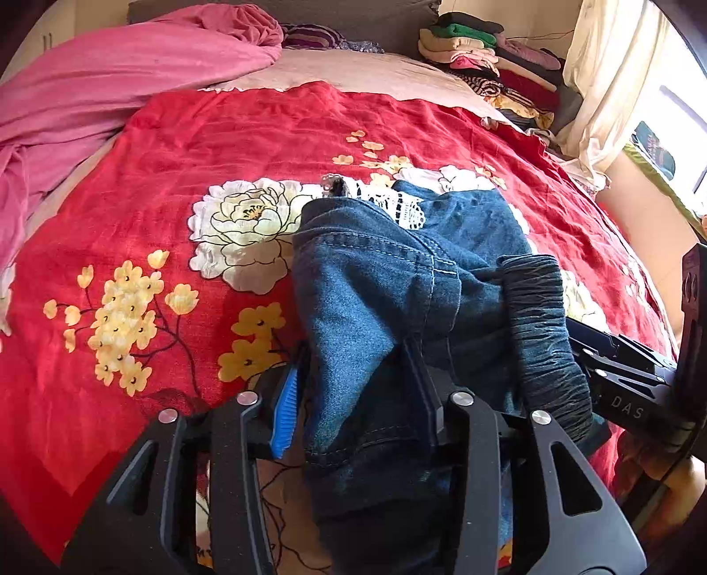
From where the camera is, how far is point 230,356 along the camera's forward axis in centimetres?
12.3

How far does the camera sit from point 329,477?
7.8cm

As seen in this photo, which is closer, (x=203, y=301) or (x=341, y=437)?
(x=341, y=437)

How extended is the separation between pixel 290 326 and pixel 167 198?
0.483ft

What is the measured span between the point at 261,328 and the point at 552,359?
139mm

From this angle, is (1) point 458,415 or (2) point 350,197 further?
(2) point 350,197

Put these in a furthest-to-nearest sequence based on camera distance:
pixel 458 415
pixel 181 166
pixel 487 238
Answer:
pixel 181 166, pixel 487 238, pixel 458 415

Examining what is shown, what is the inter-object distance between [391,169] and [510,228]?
124 mm

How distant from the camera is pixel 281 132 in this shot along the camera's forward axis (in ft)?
0.921

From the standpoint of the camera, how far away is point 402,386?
0.097 m

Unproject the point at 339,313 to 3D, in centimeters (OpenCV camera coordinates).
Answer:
(-0.5, 1.2, 10.3)

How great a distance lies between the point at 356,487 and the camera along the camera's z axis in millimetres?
74

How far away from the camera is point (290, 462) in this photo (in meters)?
0.099

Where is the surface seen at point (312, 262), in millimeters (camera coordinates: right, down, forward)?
(-17, -8, 112)

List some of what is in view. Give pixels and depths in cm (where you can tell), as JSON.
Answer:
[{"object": "pink blanket", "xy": [89, 84]}, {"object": "blue denim pants", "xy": [389, 283], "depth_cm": 11.0}, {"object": "red flowered bedspread", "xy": [220, 146], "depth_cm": 25.6}, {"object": "cream curtain", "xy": [619, 79]}, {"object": "elastic waistband", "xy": [543, 335], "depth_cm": 9.5}]

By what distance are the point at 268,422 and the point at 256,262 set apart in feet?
0.351

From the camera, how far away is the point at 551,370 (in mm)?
86

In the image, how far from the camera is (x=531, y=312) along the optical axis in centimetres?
10.3
